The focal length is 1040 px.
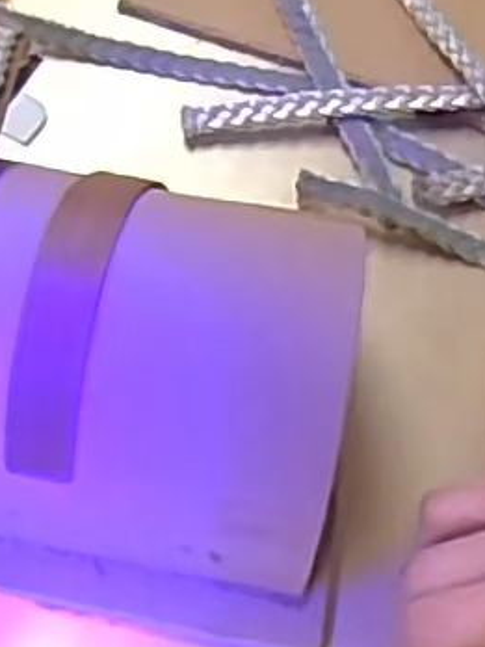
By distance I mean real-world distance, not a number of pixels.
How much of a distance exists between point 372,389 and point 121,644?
12.3 centimetres

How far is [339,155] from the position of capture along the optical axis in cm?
43.6

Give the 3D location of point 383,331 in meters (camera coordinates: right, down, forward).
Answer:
(0.052, 0.002, 0.395)

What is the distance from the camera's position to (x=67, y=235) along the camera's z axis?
0.288 m

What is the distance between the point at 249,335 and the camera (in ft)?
0.922

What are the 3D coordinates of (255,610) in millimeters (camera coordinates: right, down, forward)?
(3, 92, 351)

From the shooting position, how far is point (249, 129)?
43.4 cm

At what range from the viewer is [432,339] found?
39.8 cm

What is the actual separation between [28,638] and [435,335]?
18.0 cm

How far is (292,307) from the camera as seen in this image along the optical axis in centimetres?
28.1

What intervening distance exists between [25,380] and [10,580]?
92 millimetres

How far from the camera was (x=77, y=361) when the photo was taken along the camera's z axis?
0.288 m

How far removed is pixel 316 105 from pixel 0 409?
0.209 m

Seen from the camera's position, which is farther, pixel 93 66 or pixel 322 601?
pixel 93 66

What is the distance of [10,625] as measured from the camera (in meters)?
0.349

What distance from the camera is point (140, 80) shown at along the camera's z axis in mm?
450

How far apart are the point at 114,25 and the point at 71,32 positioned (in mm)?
23

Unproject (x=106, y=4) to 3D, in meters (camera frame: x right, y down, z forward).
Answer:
(-0.062, -0.147, 0.463)
